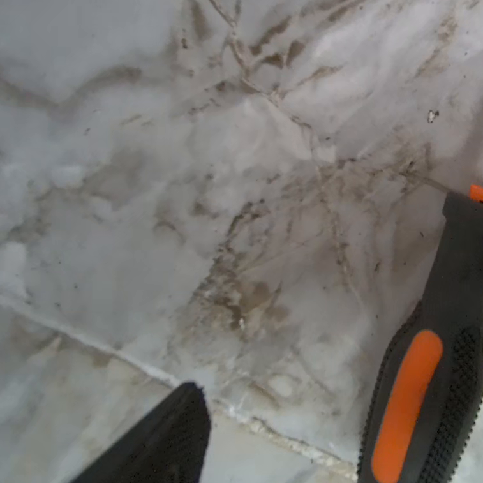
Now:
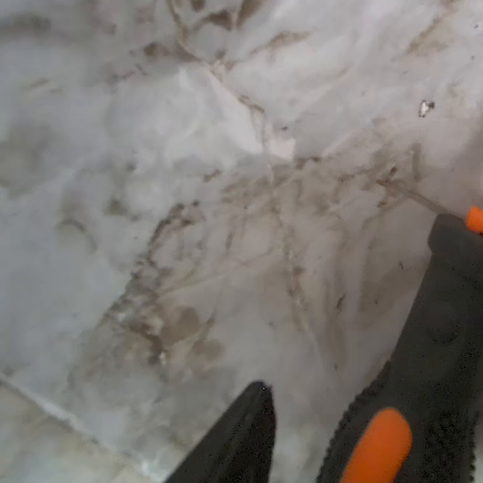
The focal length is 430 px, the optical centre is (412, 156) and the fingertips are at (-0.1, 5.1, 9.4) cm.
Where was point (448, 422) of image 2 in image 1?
[468, 334]
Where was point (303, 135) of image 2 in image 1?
[341, 143]
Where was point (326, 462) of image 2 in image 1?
[380, 378]
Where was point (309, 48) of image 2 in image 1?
[343, 78]
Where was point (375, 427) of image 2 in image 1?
[415, 344]
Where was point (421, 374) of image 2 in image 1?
[447, 302]
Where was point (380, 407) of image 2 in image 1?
[418, 330]
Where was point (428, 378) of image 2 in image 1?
[452, 304]
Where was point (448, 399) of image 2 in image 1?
[467, 318]
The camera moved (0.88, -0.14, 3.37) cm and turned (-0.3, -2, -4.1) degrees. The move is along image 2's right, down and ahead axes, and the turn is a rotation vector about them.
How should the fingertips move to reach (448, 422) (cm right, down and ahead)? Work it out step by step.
Match in image 1: (468, 334)
Lens distortion: small
With the camera's turn undone = (468, 334) rotated by (0.3, 2, 4.1) degrees = (470, 336)
Shift in y = 336 - 422 = -86 px
Pixels from centre = 336 - 156 = 180 px
Depth = (focal length · move down - pixels from centre · move ahead) / shift = (430 · (-0.14) - 180 · 3.37) / (-86) = (-60.2 - 606.6) / (-86) = -666.8 / (-86) = 7.8 cm
Right of the camera ≈ 0.7 cm
Down from the camera ≈ 4.5 cm
Offset = (right, down, depth) - fingertips = (0.7, 4.5, 7.8) - (-0.1, 5.1, 9.4) = (0.8, -0.6, -1.6) cm
Would closing now pinch that exact spot? maybe
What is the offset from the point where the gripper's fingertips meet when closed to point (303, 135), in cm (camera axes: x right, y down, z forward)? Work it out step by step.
Match in image 1: (341, 143)
Lens distortion: small
With the camera's turn undone = (341, 143) rotated by (0.3, 2, 4.1) degrees = (357, 136)
Shift in x = 357 - 303 = 54 px
Pixels from centre = 357 - 412 = -55 px
Depth = (focal length · move right - pixels from centre · move ahead) / shift = (430 · 0.88 - (-55) · 3.37) / 54 = (378.4 - (-185.35)) / 54 = 563.75 / 54 = 10.4 cm
Right of the camera = (x - centre x) · depth / focal length = (303 - 412) · 10.4 / 430 = -2.6 cm
Down from the camera = (y - centre y) · depth / focal length = (135 - 156) · 10.4 / 430 = -0.5 cm
Offset = (right, down, depth) - fingertips = (-2.6, -0.5, 10.4) - (-0.1, 5.1, 9.4) = (-2.5, -5.6, 1.0) cm
Would closing now pinch that exact spot? no
